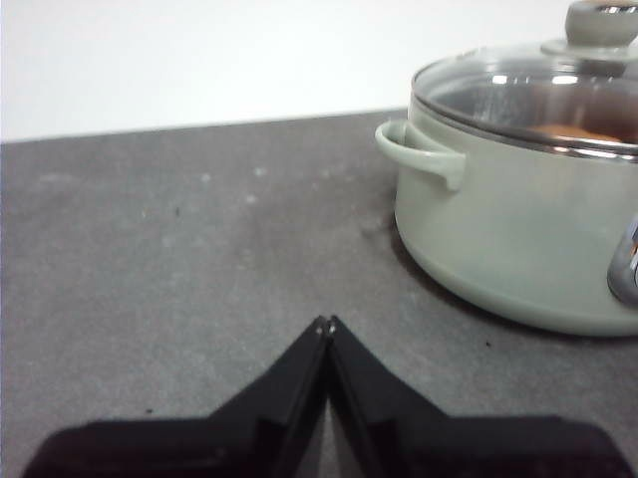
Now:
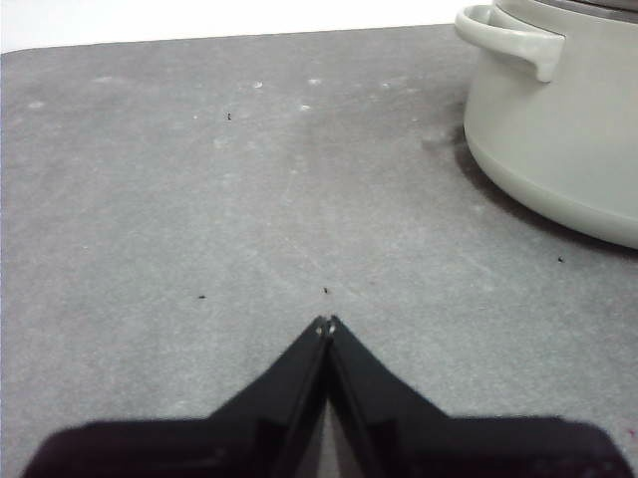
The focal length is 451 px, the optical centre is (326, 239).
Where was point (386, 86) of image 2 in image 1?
[326, 174]
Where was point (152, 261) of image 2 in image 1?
[98, 375]
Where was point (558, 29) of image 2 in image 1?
[460, 147]
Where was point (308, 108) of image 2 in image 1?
[254, 199]
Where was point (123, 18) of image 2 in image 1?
[71, 114]
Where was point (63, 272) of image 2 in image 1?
[6, 393]
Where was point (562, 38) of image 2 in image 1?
[464, 155]
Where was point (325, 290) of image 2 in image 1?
hidden
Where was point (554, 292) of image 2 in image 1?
[484, 377]
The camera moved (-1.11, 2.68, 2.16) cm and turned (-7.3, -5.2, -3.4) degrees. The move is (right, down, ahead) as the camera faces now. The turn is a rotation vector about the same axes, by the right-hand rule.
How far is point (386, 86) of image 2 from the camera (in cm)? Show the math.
In image 1: (326, 174)
Lens distortion: small
Without the rotation = (326, 174) rotated by (7.3, 5.2, 3.4) degrees = (373, 115)
Parallax in y = 115 - 86 = 29 px
Pixels from centre = 115 - 239 = -124 px
Depth = (focal length * move down - pixels from centre * move ahead) / parallax = (451 * 2.68 - (-124) * 2.16) / 29 = (1208.68 - (-267.84)) / 29 = 1476.52 / 29 = 50.9 cm
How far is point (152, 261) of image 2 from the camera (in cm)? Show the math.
In image 1: (98, 375)
Lens distortion: small
Without the rotation = (98, 375) rotated by (7.3, 5.2, 3.4) degrees = (147, 299)
Parallax in y = 299 - 261 = 38 px
Pixels from centre = 299 - 239 = 60 px
Depth = (focal length * move down - pixels from centre * move ahead) / parallax = (451 * 2.68 - 60 * 2.16) / 38 = (1208.68 - 129.6) / 38 = 1079.08 / 38 = 28.4 cm
